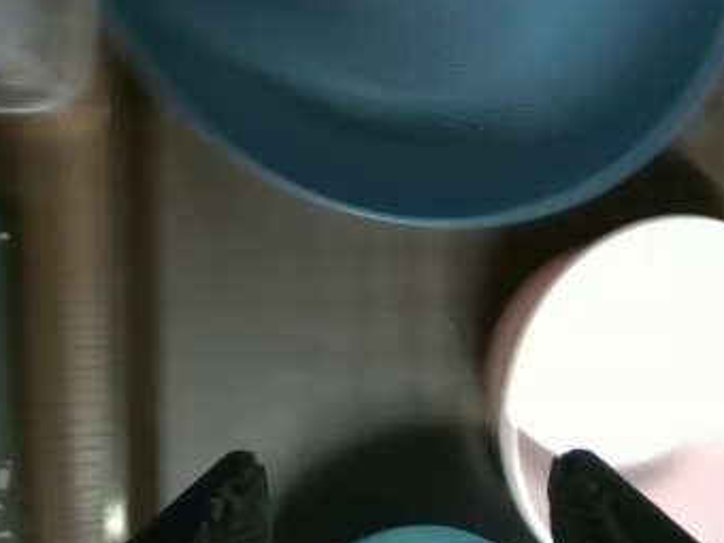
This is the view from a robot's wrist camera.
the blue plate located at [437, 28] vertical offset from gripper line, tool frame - Up: 3.3 centimeters.
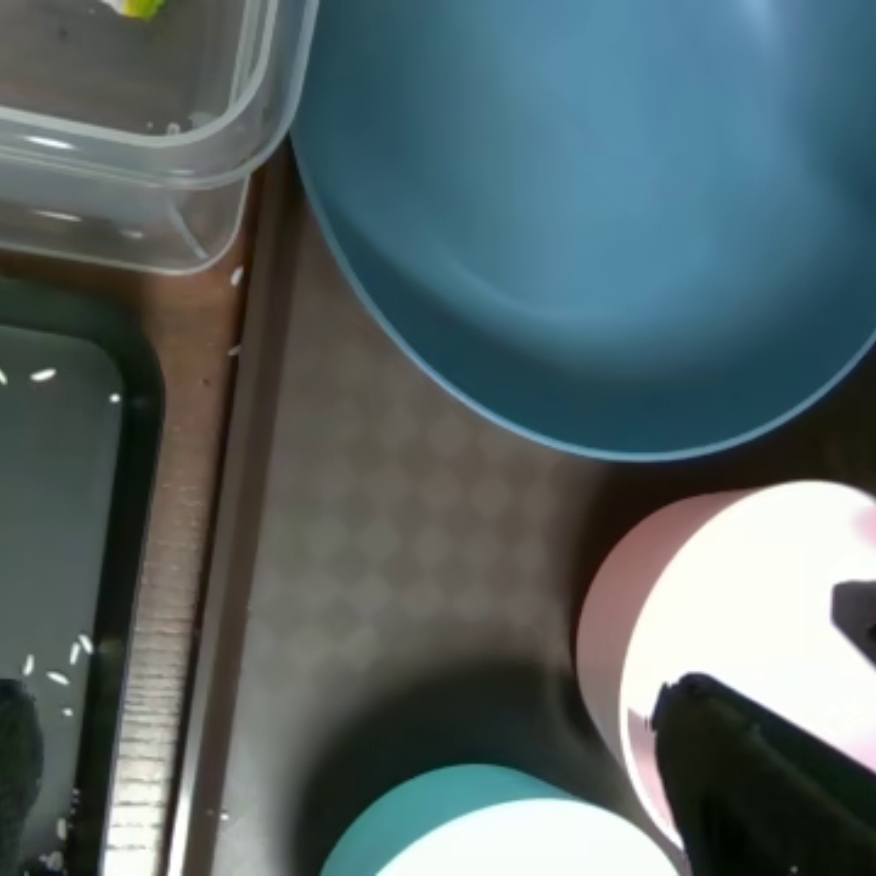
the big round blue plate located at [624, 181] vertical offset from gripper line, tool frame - Up: 3.4 centimeters.
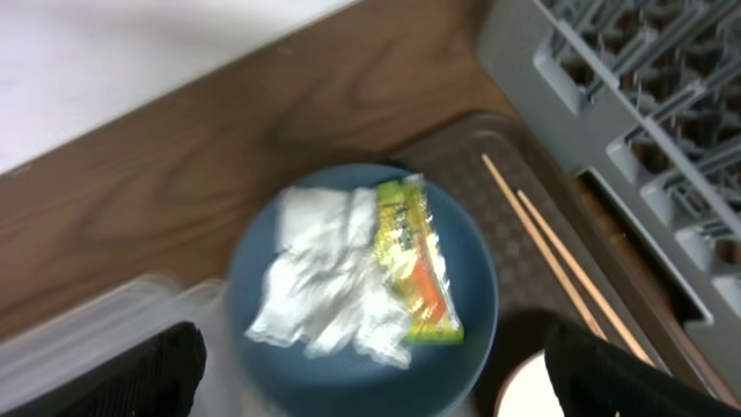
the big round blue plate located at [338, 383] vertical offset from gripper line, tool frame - Down: 18.8 centimeters.
